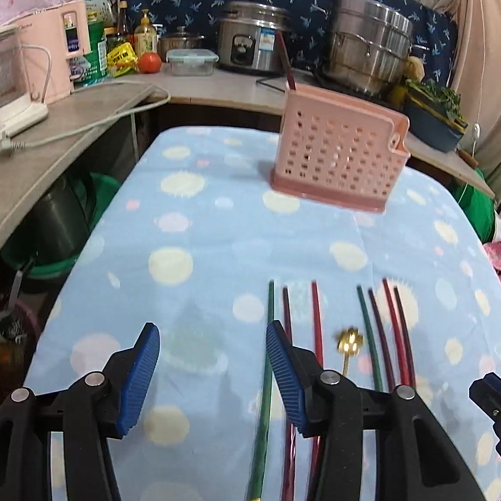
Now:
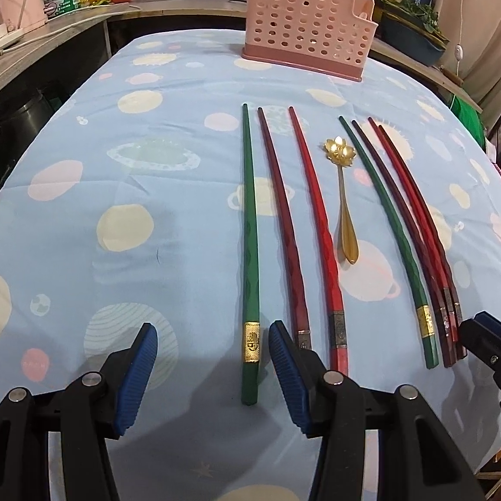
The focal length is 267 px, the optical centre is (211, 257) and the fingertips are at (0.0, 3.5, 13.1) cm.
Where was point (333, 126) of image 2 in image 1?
[350, 302]
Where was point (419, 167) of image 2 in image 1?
[421, 333]
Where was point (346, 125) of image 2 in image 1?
[362, 298]
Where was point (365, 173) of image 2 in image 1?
[368, 359]
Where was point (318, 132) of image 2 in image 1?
[334, 315]
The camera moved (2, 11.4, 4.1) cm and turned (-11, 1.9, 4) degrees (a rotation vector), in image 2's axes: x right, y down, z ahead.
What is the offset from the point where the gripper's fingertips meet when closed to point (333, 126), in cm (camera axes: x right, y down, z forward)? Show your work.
In image 1: (350, 302)
Lens distortion: too large to triangulate
Estimated depth ≈ 21.4 cm
Right of the camera ≈ 11.7 cm
Down from the camera ≈ -12.5 cm
Offset = (right, down, depth) − fingertips = (11.7, -12.5, 21.4) − (0.0, 3.5, 13.1) = (11.7, -16.0, 8.3) cm
Is that point where the fingertips would close? no
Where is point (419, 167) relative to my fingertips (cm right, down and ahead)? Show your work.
In image 1: (421, 333)
Lens distortion: too large to triangulate
Estimated depth ≈ 19.6 cm
Right of the camera ≈ 20.8 cm
Down from the camera ≈ -9.0 cm
Offset = (right, down, depth) − fingertips = (20.8, -9.0, 19.6) − (0.0, 3.5, 13.1) = (20.8, -12.5, 6.5) cm
Is that point where the fingertips would close? no
